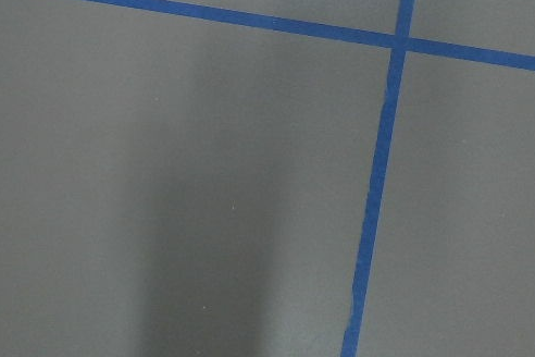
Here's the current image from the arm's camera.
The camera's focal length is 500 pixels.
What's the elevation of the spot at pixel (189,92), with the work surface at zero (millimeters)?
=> about 0 millimetres
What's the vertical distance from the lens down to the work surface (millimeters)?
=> about 381 millimetres
